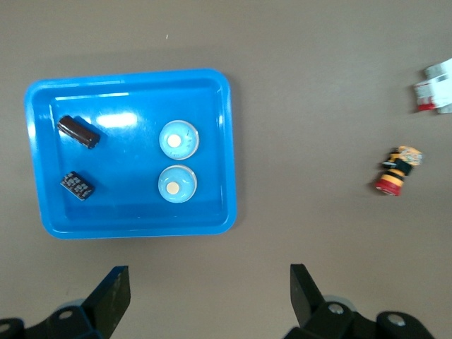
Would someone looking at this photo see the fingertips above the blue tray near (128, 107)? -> Nope.
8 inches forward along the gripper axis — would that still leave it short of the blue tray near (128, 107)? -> Yep.
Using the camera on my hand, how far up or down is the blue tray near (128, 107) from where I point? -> 5.1 inches up.
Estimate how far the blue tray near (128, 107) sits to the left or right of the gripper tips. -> 6.0 inches left.
